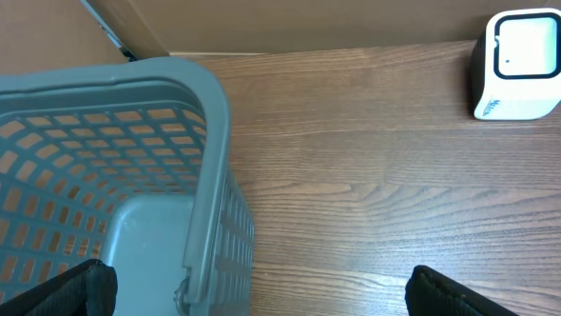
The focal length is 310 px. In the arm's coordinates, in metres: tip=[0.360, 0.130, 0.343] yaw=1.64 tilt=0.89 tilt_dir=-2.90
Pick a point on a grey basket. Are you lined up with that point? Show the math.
Grey basket: pixel (92, 177)
Where the gripper would land if it went straight down: (312, 300)
Error right in the image ≈ -0.280 m
Error up in the image ≈ 0.152 m
Image right, in the arm's axes = (cos(yaw), sin(yaw)) = (cos(1.64), sin(1.64)) = (-0.069, 0.998)
Image up, in the arm's axes = (-sin(yaw), cos(yaw)) = (-0.998, -0.069)
Move = error right * image right + error up * image up = -0.280 * (-0.069, 0.998) + 0.152 * (-0.998, -0.069) = (-0.132, -0.290) m
Goal = tip + move = (0.360, 0.130) + (-0.132, -0.290) = (0.228, -0.160) m
Distance to move = sqrt((-0.132)^2 + (-0.290)^2) = 0.319 m
Lined up (within 0.02 m)? 0.319 >= 0.02, so no
